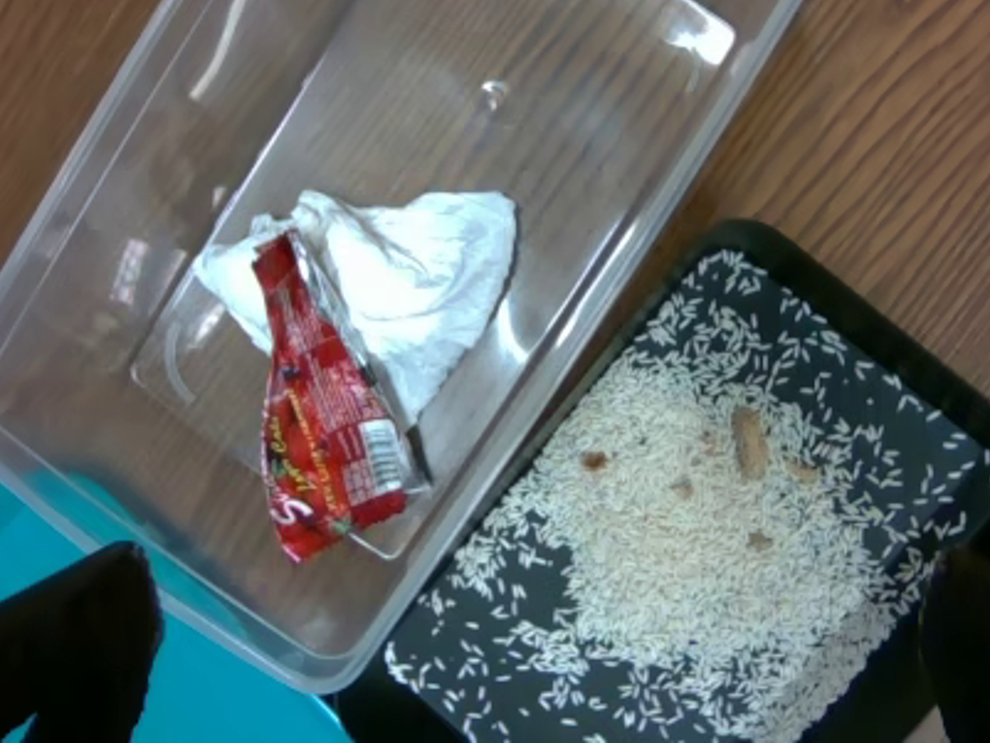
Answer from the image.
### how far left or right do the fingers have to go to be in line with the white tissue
2.2 in left

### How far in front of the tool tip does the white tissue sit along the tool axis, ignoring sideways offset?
9.8 in

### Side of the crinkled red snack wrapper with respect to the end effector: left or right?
left

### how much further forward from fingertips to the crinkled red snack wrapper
8.3 in

